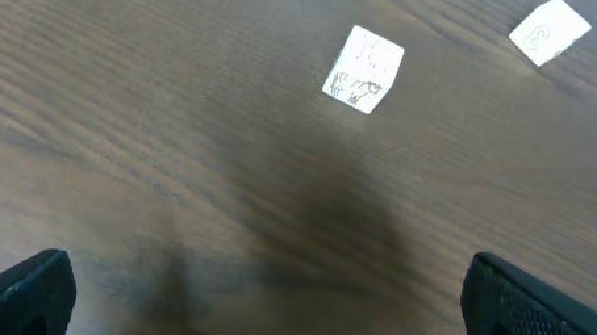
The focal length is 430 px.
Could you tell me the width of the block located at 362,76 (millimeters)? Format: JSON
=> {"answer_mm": 32}
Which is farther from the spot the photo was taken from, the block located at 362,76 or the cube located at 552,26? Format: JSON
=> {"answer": "cube"}
